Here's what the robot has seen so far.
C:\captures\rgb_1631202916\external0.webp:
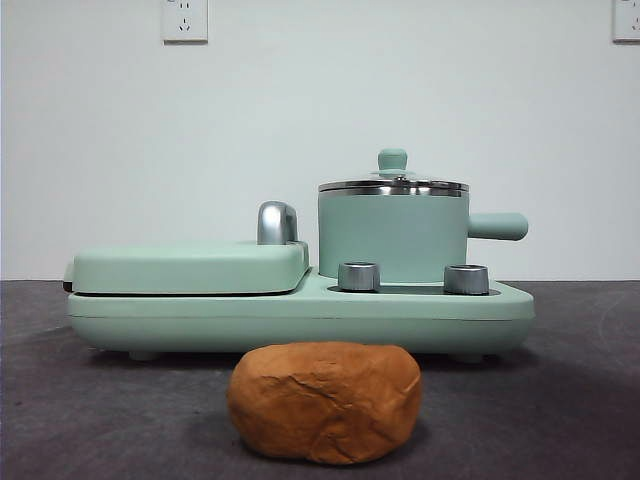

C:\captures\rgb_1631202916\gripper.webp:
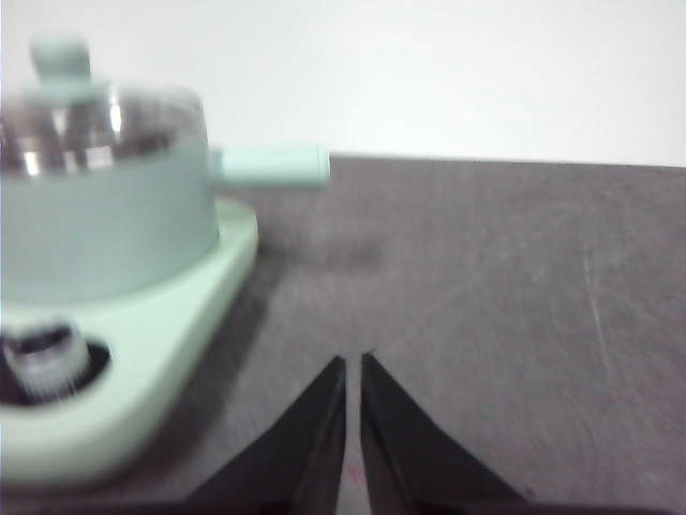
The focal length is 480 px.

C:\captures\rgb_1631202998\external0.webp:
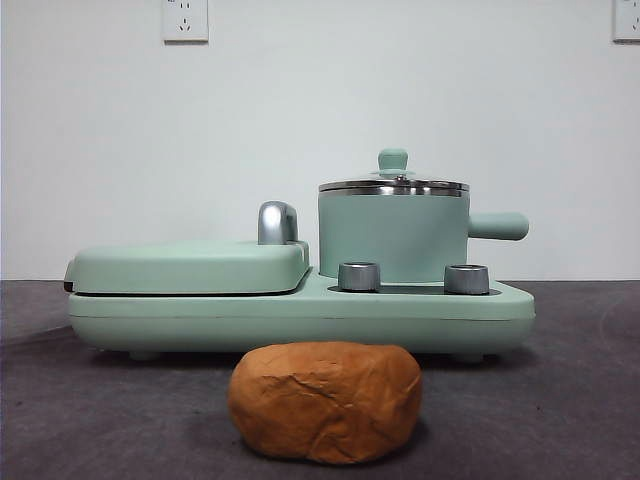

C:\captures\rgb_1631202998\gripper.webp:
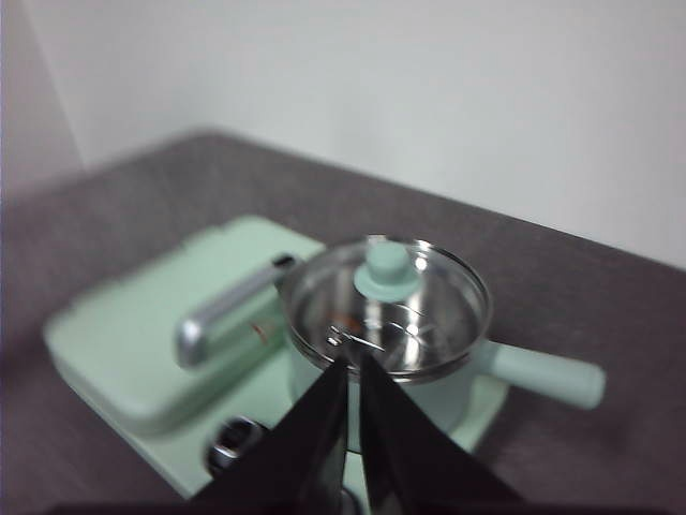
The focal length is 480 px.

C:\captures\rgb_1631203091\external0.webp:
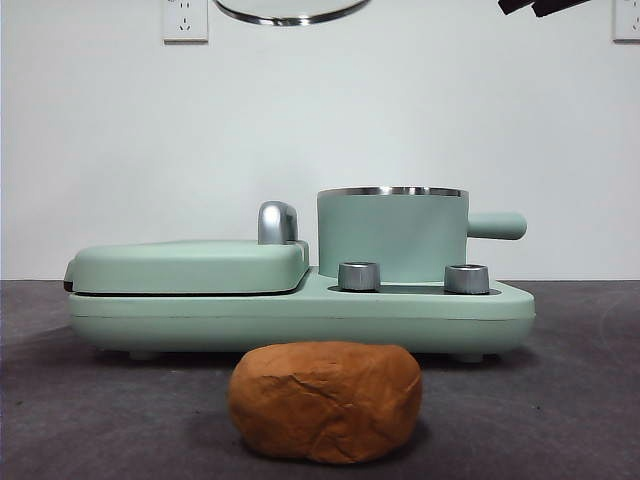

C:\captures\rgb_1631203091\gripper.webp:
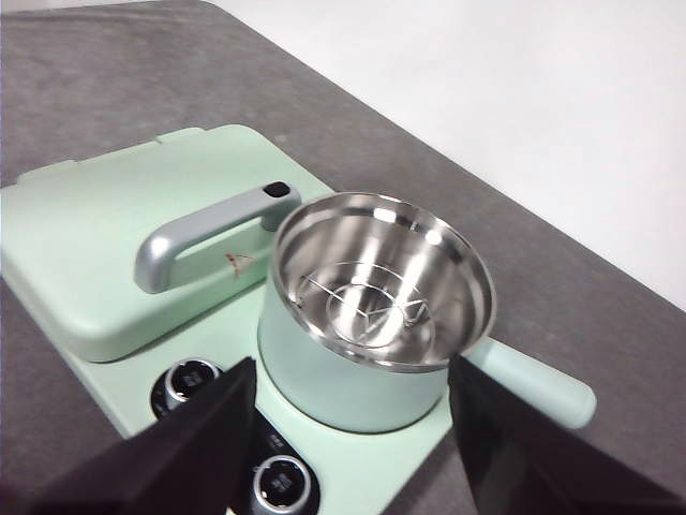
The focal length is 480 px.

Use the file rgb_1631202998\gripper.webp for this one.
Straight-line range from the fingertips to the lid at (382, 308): 22.8 centimetres.
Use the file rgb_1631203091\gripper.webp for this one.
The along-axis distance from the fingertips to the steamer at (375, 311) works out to 23.1 centimetres.
